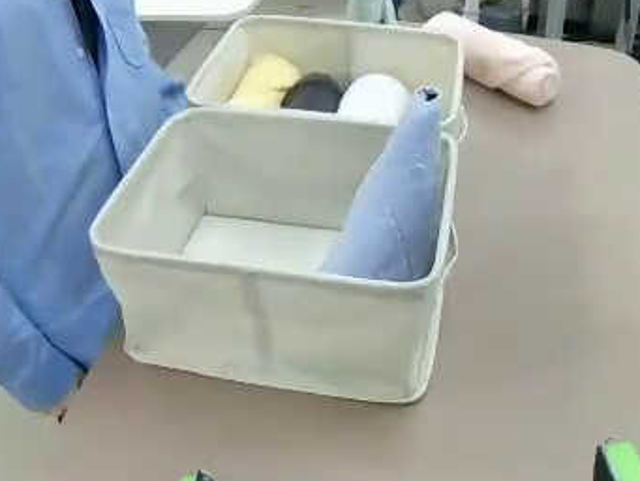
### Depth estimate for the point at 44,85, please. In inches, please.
Its depth is about 24.6 inches.

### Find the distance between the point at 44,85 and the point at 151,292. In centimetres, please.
25.5 centimetres or so.

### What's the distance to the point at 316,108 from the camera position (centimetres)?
Close to 78.1 centimetres.

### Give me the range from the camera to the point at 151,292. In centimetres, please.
I'd estimate 53.5 centimetres.

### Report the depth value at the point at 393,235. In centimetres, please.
Looks like 55.9 centimetres.

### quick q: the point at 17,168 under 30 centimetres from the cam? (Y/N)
N

